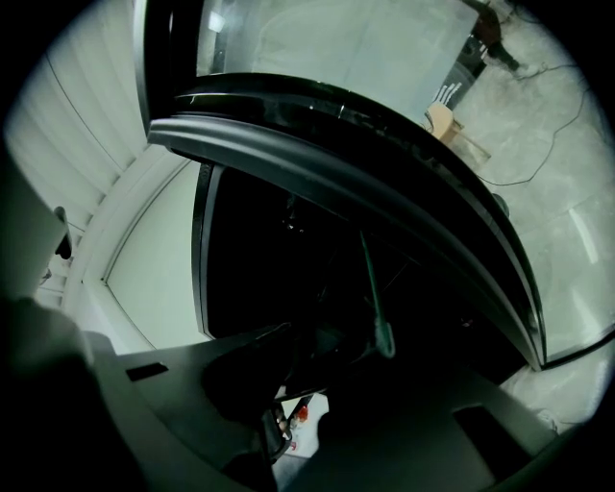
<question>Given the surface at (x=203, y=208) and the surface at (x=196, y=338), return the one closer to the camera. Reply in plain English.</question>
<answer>The surface at (x=203, y=208) is nearer the lens.</answer>
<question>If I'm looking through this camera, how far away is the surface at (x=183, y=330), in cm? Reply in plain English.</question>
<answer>Close to 77.5 cm.</answer>
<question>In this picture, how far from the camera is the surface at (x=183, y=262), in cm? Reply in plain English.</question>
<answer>Looks like 89.4 cm.</answer>
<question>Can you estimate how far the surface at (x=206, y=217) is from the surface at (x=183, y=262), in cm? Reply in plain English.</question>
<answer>Best guess: 113.6 cm.</answer>
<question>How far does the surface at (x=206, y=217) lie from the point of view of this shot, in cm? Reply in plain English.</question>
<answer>12.6 cm or so.</answer>
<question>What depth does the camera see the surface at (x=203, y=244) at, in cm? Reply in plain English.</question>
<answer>14.4 cm, roughly.</answer>
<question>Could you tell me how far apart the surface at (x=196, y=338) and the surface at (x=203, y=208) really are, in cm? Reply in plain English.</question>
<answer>Close to 114.8 cm.</answer>
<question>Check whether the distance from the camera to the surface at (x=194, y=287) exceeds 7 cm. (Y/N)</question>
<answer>Y</answer>
